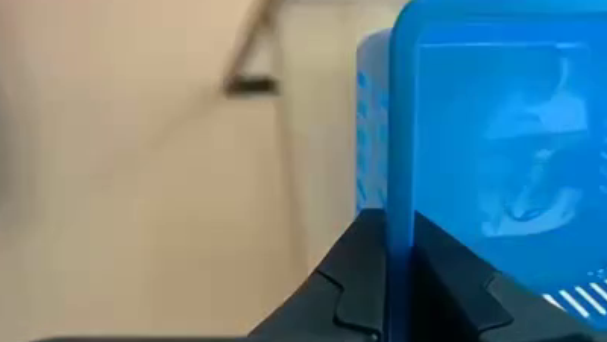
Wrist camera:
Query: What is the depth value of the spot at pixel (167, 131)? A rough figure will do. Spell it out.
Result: Three hundred thirty millimetres
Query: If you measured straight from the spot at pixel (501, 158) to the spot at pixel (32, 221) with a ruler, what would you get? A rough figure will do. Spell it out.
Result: Two hundred seventy-four millimetres
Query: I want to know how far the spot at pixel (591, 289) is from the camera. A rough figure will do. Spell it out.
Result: One hundred eighty-one millimetres
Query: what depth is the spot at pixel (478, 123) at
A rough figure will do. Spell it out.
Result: One hundred seventy-three millimetres
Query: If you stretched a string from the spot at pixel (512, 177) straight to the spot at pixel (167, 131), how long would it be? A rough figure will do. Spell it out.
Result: Two hundred twenty-six millimetres
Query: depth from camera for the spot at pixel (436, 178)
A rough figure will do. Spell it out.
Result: One hundred seventy-four millimetres
